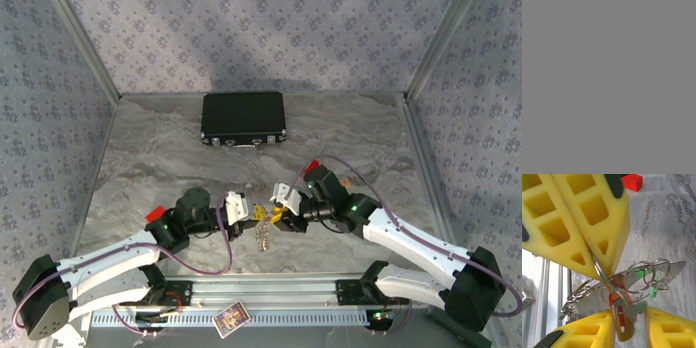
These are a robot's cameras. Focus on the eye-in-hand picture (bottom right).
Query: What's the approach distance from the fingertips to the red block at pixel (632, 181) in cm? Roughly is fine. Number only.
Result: 35
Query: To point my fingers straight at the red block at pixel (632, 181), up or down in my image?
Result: up
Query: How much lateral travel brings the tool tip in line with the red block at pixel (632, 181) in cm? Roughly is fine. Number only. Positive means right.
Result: +1
